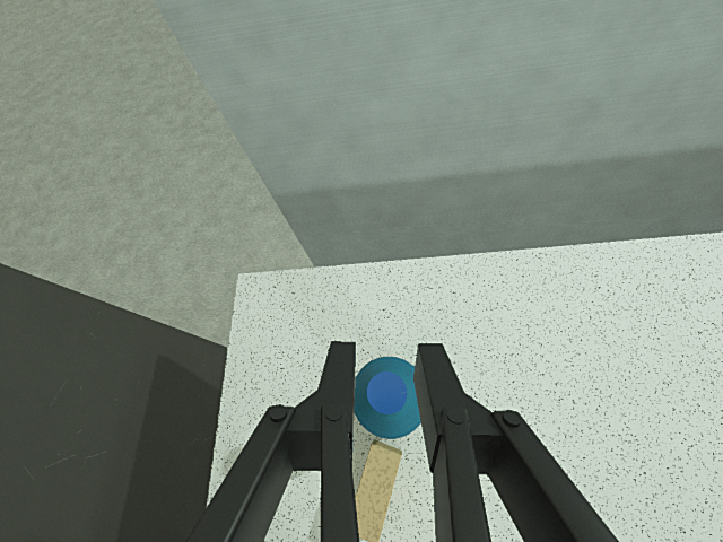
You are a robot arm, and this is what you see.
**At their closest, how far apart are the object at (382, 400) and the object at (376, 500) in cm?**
1.3

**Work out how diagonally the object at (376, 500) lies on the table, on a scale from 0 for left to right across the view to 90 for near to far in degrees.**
71

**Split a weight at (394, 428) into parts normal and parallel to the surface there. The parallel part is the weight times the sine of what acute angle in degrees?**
56

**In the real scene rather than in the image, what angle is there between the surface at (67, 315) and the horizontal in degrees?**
90

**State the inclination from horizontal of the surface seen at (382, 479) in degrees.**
0

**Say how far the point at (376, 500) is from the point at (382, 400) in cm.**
14.7

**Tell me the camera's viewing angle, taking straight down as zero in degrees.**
25

